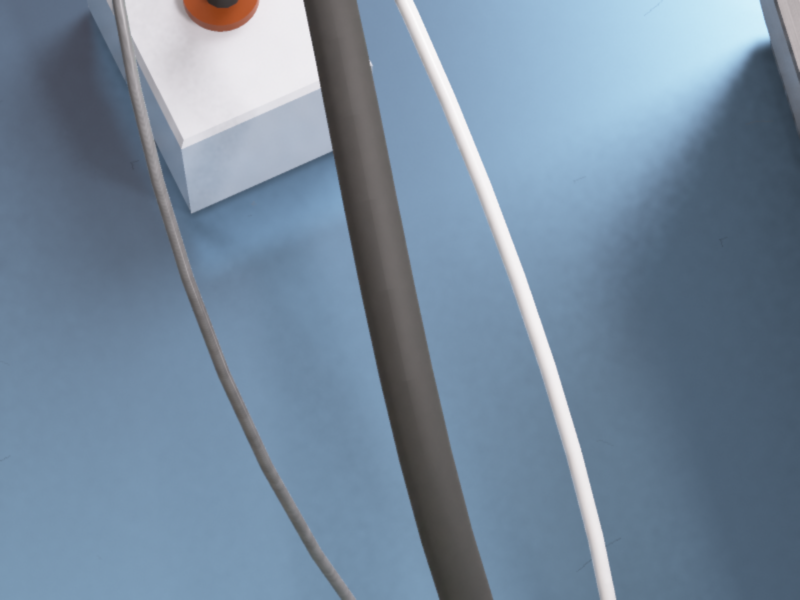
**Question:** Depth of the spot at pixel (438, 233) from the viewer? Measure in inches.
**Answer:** 41.3 inches

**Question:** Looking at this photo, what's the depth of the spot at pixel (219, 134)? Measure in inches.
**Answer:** 39.4 inches

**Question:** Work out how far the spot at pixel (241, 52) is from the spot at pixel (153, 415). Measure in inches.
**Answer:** 5.1 inches

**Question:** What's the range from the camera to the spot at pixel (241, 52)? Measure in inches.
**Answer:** 39.6 inches

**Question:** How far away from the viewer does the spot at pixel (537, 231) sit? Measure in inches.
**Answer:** 41.4 inches

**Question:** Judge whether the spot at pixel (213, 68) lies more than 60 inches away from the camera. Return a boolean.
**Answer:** false

